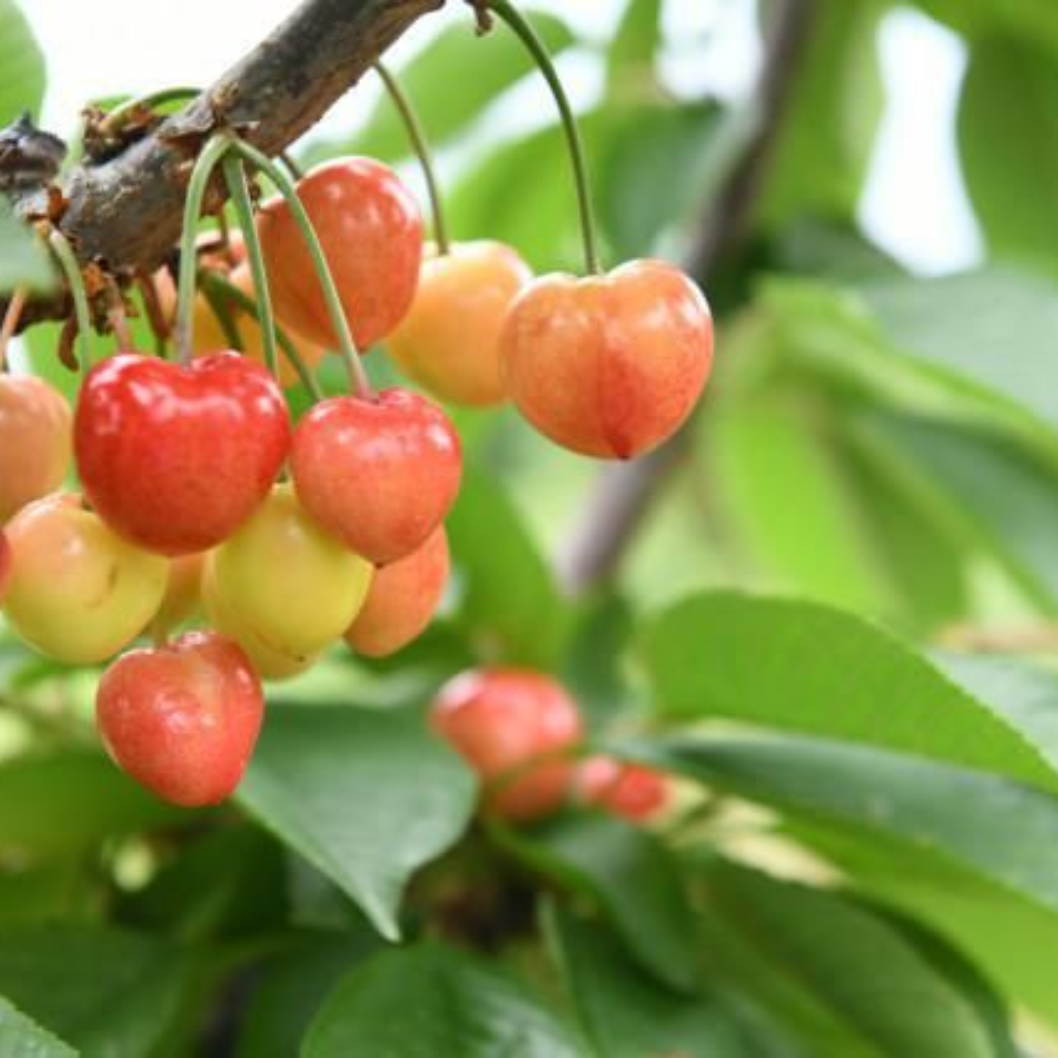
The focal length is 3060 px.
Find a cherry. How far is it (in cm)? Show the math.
Pixel: (179, 447)
Edges: (78, 467), (288, 424)
Size in pixels = sqrt((288 - 78)^2 + (467 - 424)^2) = 214 px
Actual size: about 2.2 cm
Depth = focal length * actual size / size in pixels = 3060 * 2.2 / 214 = 31.5 cm
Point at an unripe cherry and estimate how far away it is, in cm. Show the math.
Pixel: (182, 717)
Edges: (167, 645), (201, 804)
Size in pixels = sqrt((201 - 167)^2 + (804 - 645)^2) = 163 px
Actual size: about 1.7 cm
Depth = focal length * actual size / size in pixels = 3060 * 1.7 / 163 = 31.9 cm
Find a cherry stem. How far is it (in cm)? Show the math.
Pixel: (318, 263)
Edges: (241, 139), (372, 395)
Size in pixels = sqrt((372 - 241)^2 + (395 - 139)^2) = 288 px
Actual size: about 3.0 cm
Depth = focal length * actual size / size in pixels = 3060 * 3.0 / 288 = 31.9 cm
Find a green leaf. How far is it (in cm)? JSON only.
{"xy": [920, 818], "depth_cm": 44.7}
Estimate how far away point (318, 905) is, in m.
0.487
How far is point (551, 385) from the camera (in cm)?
33.7
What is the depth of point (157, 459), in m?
0.306
